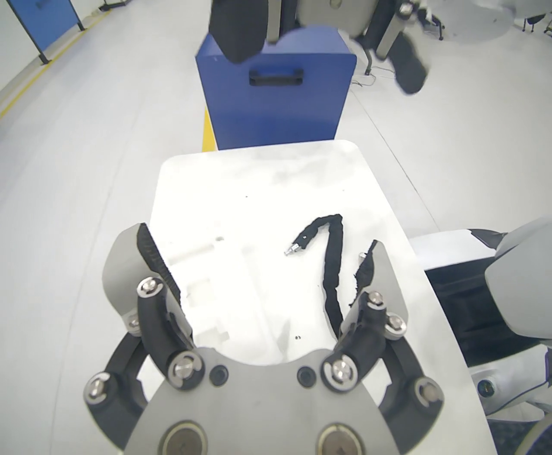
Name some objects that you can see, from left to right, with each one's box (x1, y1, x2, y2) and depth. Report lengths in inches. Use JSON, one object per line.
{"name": "blue metal cabinet", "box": [196, 27, 356, 150], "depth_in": 21.9}
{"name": "black fabric chain lock", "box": [289, 214, 343, 338], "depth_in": 17.2}

